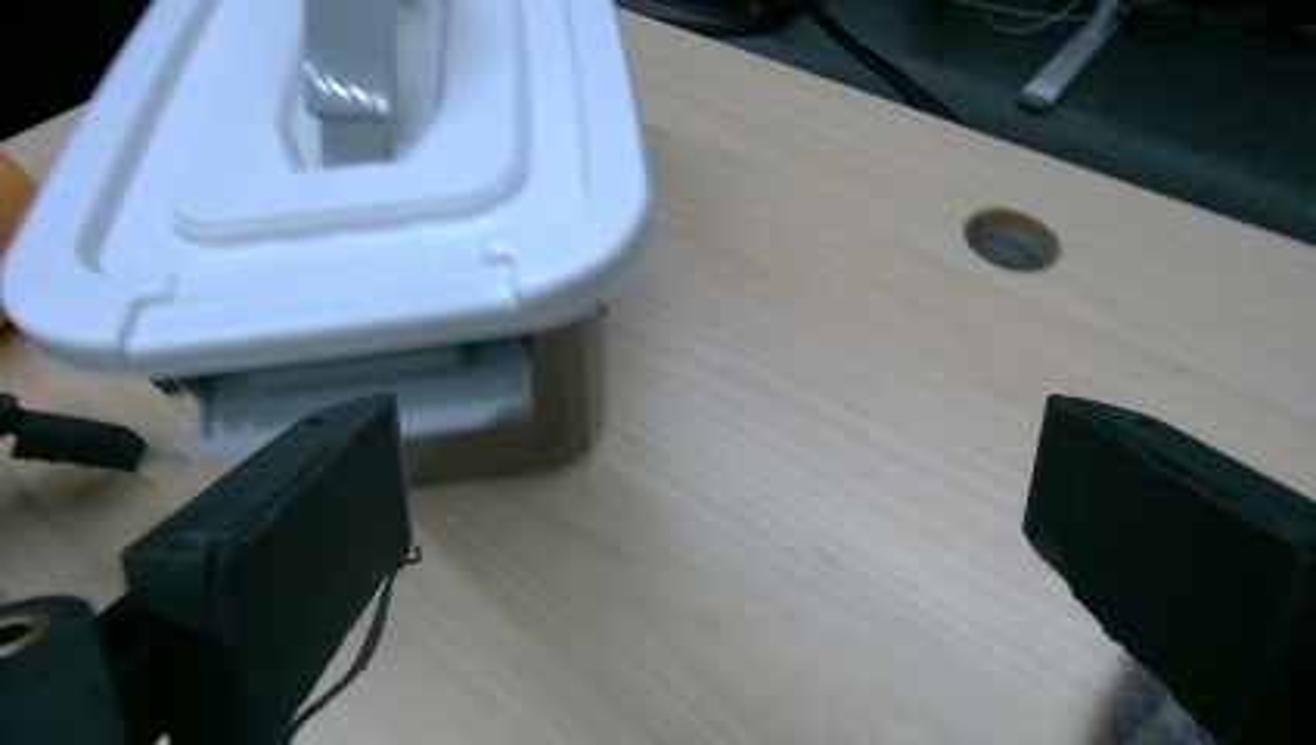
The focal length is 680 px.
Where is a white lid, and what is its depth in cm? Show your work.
Pixel: (215, 256)
Opposite edges: (45, 189), (647, 189)
Size in pixels = 647 − 45 = 602 px
Physical size ≈ 17.4 cm
Depth = focal length × physical size / size in pixels = 680 × 17.4 / 602 = 19.7 cm
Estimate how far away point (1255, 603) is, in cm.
6.0
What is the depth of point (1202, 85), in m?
1.530
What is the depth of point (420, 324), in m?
0.172
